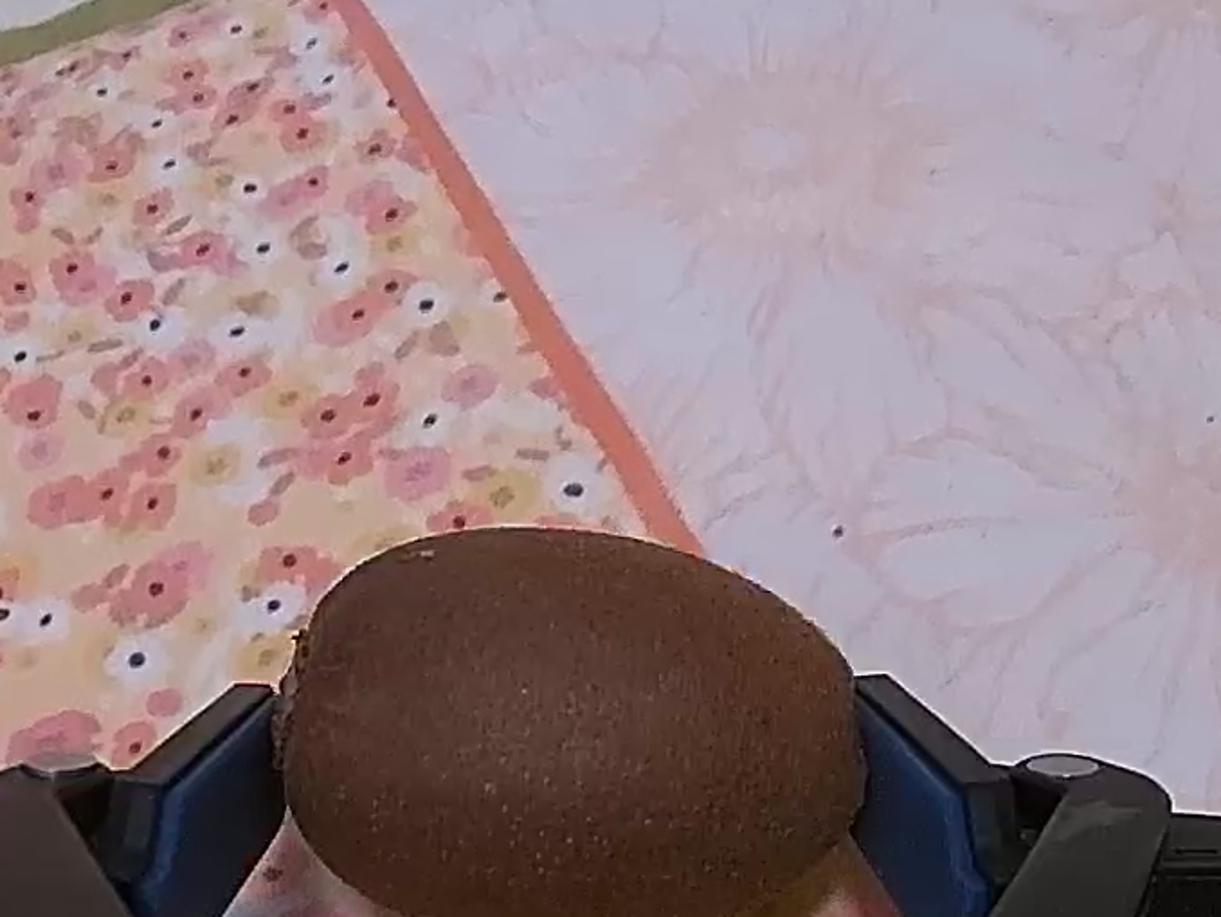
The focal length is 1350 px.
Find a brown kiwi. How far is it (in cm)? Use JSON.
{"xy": [571, 750], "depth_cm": 12.9}
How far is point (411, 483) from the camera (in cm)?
20.3
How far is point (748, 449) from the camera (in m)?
0.20
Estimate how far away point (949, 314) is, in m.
0.21
